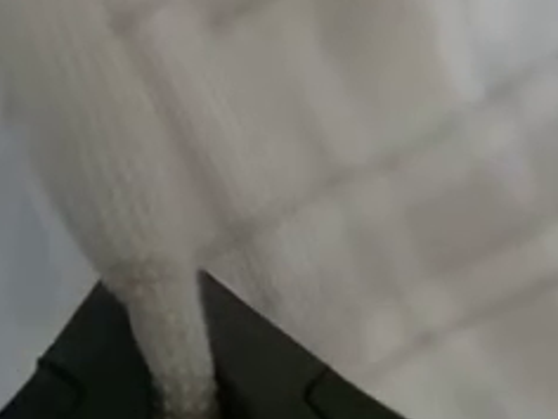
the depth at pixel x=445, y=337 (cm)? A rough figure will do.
approximately 17 centimeters
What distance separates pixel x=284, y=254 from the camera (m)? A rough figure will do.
approximately 0.16 meters
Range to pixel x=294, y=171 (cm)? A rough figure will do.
approximately 16 centimeters
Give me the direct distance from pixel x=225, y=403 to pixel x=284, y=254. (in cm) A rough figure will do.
approximately 8 centimeters
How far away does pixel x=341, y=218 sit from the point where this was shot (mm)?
approximately 161 millimeters
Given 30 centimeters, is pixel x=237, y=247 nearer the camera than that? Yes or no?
yes
